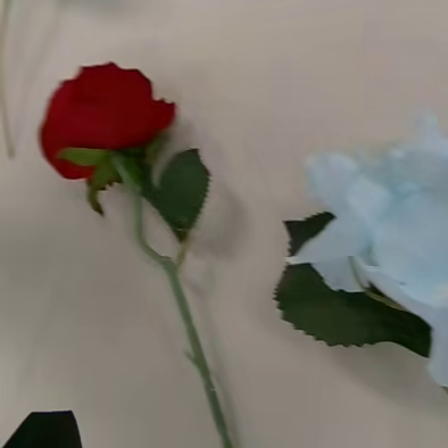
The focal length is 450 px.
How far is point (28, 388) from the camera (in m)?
0.36
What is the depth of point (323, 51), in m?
0.28
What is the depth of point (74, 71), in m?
0.39
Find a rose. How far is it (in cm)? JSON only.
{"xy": [110, 106], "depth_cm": 28.1}
